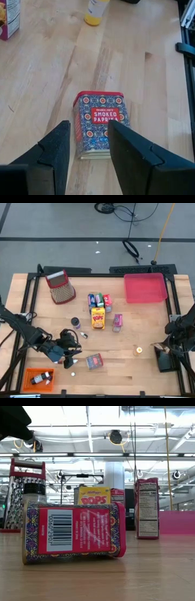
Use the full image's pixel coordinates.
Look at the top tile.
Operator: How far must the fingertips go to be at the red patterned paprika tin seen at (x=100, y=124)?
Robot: 12.3 cm
